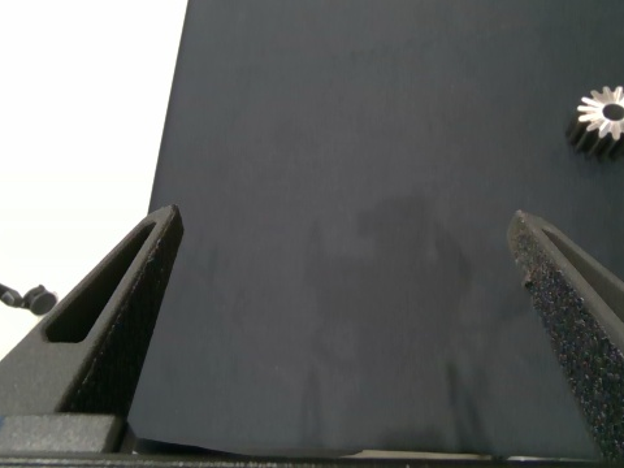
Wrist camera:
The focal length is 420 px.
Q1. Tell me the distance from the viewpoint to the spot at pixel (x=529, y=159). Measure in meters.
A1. 0.362 meters.

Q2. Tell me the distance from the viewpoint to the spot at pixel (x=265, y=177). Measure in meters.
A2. 0.414 meters.

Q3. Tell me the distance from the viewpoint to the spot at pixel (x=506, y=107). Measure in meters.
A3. 0.385 meters.

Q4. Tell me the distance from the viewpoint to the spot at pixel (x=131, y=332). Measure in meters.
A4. 0.087 meters.

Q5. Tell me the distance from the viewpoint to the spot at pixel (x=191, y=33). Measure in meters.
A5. 0.514 meters.

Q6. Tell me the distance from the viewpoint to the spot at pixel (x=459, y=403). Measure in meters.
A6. 0.305 meters.

